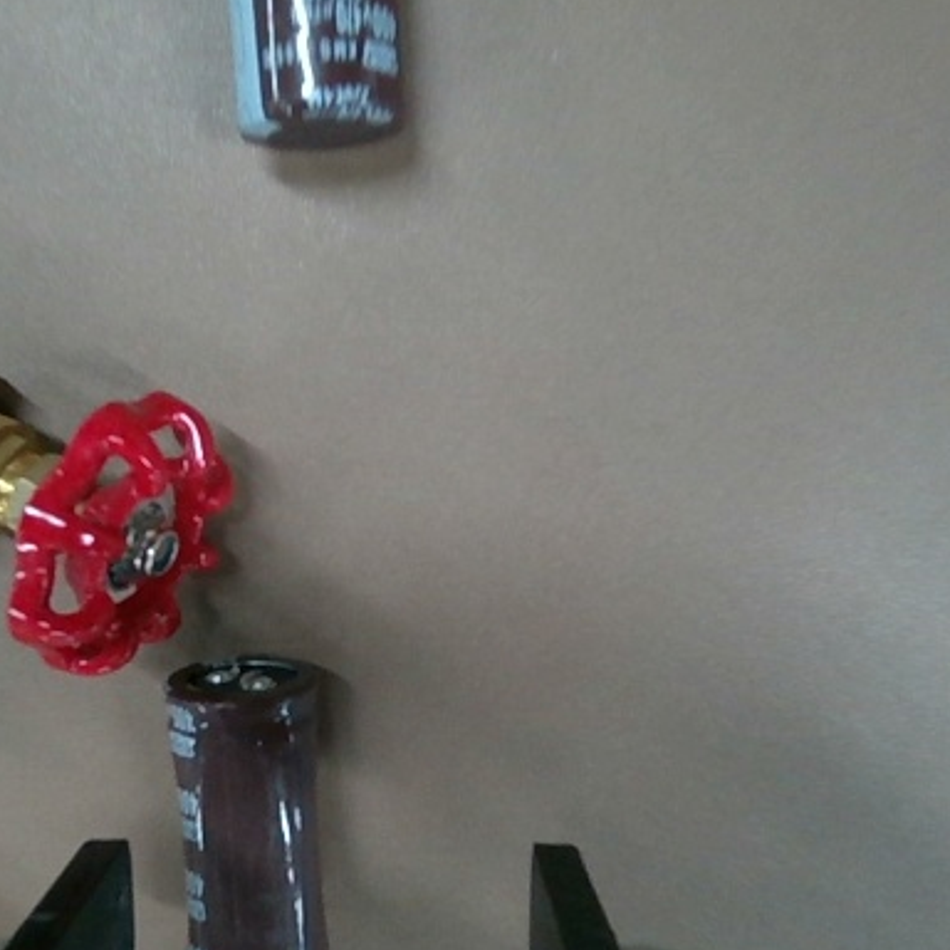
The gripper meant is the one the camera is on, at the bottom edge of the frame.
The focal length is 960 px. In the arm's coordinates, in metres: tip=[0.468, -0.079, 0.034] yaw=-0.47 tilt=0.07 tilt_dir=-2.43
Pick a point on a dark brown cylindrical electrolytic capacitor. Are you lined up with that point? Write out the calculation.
Dark brown cylindrical electrolytic capacitor: at (251, 822)
Going straight down, the gripper lands at: (346, 813)
Offset right in the picture: about -0.016 m
Offset up in the picture: about 0.011 m
Picture right, in the arm's axes = (cos(yaw), sin(yaw)) = (cos(-0.47), sin(-0.47)) = (0.892, -0.453)
Picture up, in the arm's axes = (-sin(yaw), cos(yaw)) = (0.453, 0.892)
Move = offset right * picture right + offset up * picture up = -0.016 * (0.892, -0.453) + 0.011 * (0.453, 0.892) = (-0.009, 0.017) m
New position = tip + move = (0.468, -0.079) + (-0.009, 0.017) = (0.459, -0.062) m
Distance to move = sqrt((-0.009)^2 + 0.017^2) = 0.019 m
Lined up (within 0.02 m)? 0.019 < 0.02, so yes
